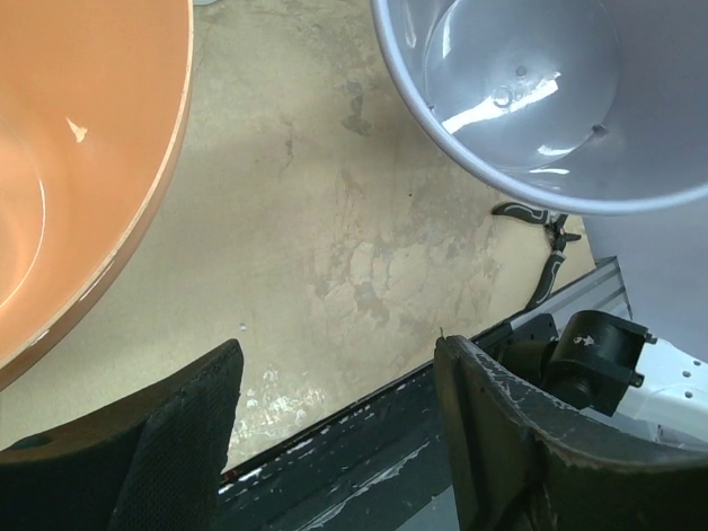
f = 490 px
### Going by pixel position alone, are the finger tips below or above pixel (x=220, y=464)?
Above.

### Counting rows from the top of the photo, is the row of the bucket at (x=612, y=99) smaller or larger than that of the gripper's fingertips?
Smaller.

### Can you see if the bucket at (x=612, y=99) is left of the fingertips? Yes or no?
No.

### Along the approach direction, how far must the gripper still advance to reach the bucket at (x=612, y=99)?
About 0.200m.

